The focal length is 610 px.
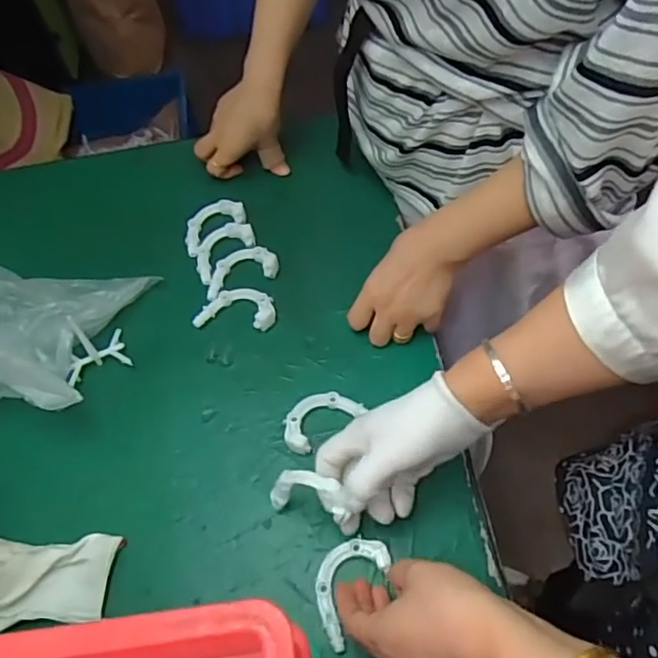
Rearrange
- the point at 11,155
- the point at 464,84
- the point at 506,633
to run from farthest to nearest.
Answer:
1. the point at 11,155
2. the point at 464,84
3. the point at 506,633

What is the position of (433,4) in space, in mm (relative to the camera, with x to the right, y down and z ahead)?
(77, -237, 443)

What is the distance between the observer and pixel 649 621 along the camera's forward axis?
0.355m

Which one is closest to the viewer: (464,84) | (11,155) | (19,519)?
(464,84)

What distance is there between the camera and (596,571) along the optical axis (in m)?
0.483

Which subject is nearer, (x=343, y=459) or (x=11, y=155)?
(x=343, y=459)

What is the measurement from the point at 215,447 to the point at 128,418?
92 millimetres

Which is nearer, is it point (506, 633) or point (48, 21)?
point (506, 633)

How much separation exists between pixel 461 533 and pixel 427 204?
12.68 inches

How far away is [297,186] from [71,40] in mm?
1525

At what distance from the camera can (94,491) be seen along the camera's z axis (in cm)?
54.8

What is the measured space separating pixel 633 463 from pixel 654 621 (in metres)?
0.128

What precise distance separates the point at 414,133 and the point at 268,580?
41.1 cm

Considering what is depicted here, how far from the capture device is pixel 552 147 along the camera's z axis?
0.439 metres

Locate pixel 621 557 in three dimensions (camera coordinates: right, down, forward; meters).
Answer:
(0.221, 0.172, 0.457)

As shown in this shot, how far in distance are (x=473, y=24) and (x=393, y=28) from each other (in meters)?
0.077

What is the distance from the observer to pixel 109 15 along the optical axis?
185.5cm

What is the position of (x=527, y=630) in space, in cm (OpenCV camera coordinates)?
(11.3, 17.2, 34.6)

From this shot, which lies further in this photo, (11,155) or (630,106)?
(11,155)

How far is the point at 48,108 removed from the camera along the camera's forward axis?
163.4cm

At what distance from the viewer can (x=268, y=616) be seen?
0.879 feet

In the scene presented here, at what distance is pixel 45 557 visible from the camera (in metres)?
0.504

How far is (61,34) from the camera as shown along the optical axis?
1.811 m
